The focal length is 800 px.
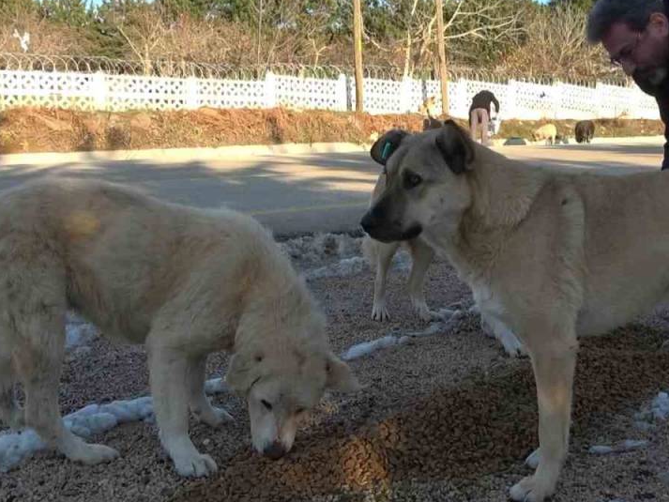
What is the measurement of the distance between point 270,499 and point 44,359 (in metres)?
1.24

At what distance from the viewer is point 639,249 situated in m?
3.31

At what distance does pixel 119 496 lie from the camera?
3.27 meters

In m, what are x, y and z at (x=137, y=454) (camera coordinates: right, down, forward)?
(-0.86, 0.90, 3.71)

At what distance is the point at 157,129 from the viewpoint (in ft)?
76.6

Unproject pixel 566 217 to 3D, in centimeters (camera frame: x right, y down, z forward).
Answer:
(100, -14, 336)

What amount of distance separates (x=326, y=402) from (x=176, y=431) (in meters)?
0.93

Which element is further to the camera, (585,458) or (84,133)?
(84,133)

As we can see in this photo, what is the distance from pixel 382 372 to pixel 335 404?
481 mm

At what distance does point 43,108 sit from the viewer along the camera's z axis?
23209 millimetres

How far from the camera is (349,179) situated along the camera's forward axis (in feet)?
46.9

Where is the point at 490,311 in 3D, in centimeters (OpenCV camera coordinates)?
(66, 26, 336)

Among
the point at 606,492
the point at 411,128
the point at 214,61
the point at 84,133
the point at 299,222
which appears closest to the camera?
the point at 606,492

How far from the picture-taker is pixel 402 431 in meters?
3.53

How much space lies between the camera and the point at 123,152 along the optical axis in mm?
21225

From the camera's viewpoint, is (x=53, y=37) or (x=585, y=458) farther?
(x=53, y=37)

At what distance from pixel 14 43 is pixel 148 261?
41.0m

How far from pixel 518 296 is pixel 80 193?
2.09 meters

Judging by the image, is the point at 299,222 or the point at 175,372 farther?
the point at 299,222

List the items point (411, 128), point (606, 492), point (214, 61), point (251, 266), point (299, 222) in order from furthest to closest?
point (214, 61), point (411, 128), point (299, 222), point (251, 266), point (606, 492)

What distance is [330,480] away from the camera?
3205 millimetres

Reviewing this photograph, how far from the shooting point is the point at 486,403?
393cm

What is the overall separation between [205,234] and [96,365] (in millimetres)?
1510
